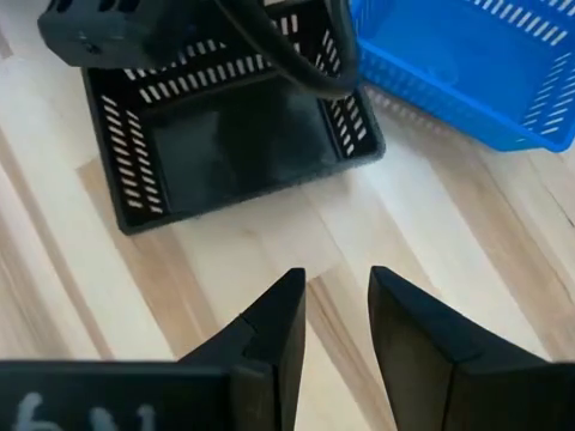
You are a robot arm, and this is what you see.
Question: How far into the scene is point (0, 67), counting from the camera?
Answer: 30.5 cm

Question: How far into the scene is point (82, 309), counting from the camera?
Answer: 28.1 cm

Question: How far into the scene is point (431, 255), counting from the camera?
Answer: 27.6 cm

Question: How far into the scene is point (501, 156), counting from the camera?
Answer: 28.2 cm

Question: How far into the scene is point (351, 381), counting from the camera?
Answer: 26.8 cm

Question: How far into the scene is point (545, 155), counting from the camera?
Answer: 28.1 cm

